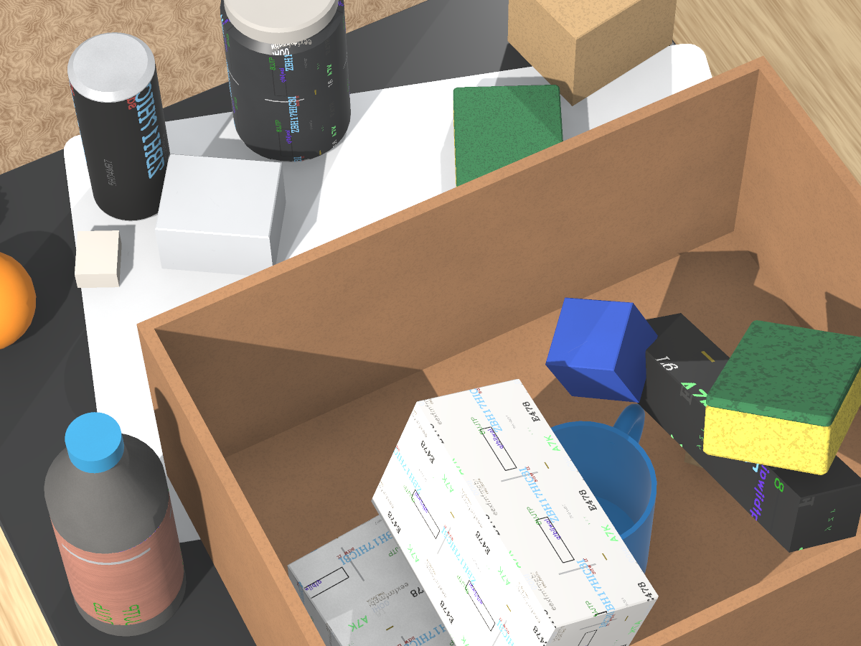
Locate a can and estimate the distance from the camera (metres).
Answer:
(120, 123), 1.557 metres

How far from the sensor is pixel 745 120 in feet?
5.032

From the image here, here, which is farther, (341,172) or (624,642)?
(341,172)

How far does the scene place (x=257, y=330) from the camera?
1456mm

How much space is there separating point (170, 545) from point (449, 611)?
0.558 feet

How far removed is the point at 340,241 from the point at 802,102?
113.4cm

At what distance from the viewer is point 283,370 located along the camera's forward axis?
150.4 centimetres

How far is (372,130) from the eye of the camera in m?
1.685

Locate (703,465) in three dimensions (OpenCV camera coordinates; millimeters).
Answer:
(154, 80, 1444)

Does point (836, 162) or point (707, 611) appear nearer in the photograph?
point (707, 611)

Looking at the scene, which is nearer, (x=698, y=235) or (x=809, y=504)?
(x=809, y=504)

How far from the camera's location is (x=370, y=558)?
143.7 cm

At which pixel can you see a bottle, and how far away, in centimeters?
[115, 527], 138.7 centimeters

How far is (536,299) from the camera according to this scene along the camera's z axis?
1582 mm

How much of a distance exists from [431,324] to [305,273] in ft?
0.445

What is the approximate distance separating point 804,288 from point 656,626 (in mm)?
234

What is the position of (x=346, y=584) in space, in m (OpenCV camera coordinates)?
(-0.047, 0.145, 1.428)

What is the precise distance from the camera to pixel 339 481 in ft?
5.057

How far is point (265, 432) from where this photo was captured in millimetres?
1550
